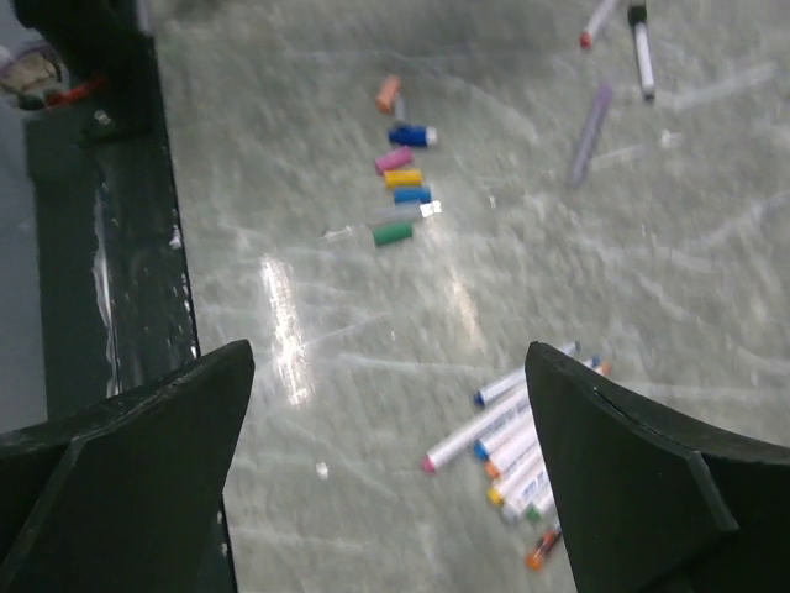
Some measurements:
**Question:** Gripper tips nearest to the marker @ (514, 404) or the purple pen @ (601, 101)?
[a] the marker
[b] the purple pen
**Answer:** a

